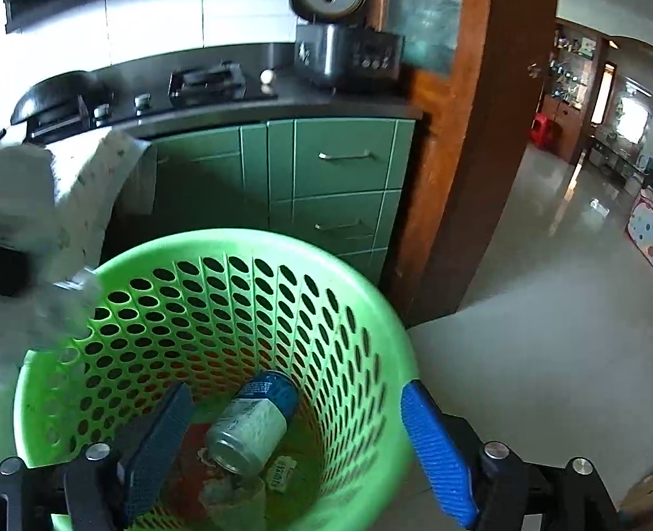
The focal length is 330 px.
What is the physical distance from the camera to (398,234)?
42.21 inches

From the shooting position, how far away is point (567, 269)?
5.545 ft

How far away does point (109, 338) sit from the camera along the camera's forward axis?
244 millimetres

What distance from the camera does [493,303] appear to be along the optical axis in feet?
4.522

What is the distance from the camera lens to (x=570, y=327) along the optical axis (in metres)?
1.324

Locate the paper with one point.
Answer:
(7, 211)

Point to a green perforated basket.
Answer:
[348, 319]

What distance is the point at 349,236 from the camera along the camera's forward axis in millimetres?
988

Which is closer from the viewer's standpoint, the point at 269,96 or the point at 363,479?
the point at 363,479

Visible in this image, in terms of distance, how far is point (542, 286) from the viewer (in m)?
1.526

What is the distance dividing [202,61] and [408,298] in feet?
3.547

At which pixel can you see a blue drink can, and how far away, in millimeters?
(254, 424), 282 millimeters

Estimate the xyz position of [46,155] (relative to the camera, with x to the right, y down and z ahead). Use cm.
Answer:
(-10.5, -4.6, 8.9)

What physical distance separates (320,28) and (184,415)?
0.911 m

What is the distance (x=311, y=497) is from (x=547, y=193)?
3.193m

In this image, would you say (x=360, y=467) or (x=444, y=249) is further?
(x=444, y=249)

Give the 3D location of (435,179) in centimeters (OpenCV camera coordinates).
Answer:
(30.1, -23.9, 86.3)

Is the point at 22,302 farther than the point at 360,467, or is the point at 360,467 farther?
the point at 360,467

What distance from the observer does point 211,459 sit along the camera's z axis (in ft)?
0.935

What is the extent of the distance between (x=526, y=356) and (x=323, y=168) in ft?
3.586
